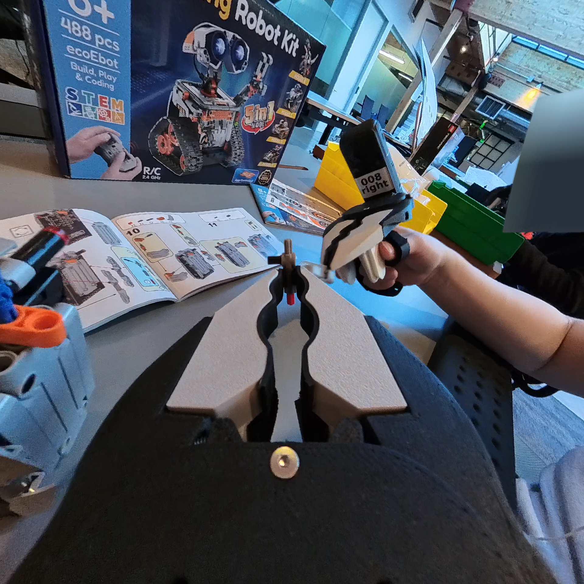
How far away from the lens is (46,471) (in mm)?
99

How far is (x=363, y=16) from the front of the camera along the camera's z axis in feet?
15.45

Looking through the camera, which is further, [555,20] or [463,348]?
[555,20]

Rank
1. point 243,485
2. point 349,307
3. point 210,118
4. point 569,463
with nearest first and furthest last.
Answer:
point 243,485 < point 349,307 < point 569,463 < point 210,118

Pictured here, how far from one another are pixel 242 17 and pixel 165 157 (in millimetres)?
175

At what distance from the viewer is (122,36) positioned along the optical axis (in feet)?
0.73

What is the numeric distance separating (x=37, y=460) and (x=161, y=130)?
1.102ft

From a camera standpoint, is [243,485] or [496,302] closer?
[243,485]

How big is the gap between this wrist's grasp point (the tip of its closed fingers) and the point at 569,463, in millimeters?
317

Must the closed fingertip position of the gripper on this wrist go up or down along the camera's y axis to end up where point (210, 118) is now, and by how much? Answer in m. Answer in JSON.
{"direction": "up", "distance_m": 0.213}

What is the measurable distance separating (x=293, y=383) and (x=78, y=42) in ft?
1.13

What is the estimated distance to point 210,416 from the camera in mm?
63

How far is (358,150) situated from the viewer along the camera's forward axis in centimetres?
27.1

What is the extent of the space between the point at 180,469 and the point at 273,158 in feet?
1.60

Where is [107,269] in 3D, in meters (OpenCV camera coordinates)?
(-0.148, -0.018, 0.196)

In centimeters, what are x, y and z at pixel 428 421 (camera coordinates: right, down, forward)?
(3.4, 3.2, 6.1)

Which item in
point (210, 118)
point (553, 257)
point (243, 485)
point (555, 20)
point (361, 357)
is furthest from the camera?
point (555, 20)

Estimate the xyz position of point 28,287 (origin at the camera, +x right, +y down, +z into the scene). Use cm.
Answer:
(-8.4, -0.1, 7.8)

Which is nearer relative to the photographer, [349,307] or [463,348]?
[349,307]

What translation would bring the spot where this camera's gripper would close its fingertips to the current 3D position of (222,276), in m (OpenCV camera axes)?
(-0.072, -0.002, 0.101)

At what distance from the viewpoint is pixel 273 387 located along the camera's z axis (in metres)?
0.19

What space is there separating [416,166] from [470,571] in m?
1.25

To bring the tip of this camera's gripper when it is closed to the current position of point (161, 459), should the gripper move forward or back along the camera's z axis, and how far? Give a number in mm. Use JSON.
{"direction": "back", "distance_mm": 102}

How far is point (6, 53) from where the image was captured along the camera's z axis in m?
1.98

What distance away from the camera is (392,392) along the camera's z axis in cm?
6.8

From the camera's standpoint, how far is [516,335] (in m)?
0.32

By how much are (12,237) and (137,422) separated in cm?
22.8
